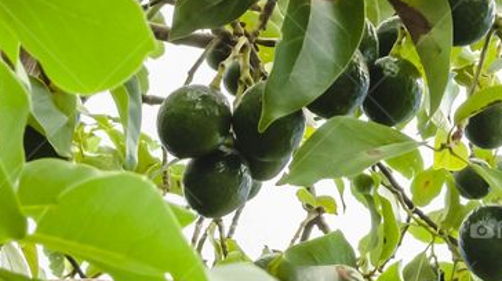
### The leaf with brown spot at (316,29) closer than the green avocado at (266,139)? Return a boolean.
true

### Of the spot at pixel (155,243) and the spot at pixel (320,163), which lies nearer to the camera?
spot at pixel (155,243)

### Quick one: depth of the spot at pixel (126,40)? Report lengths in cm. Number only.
116

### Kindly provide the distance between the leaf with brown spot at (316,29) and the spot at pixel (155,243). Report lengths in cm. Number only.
38

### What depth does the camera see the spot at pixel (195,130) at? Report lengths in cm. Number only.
172

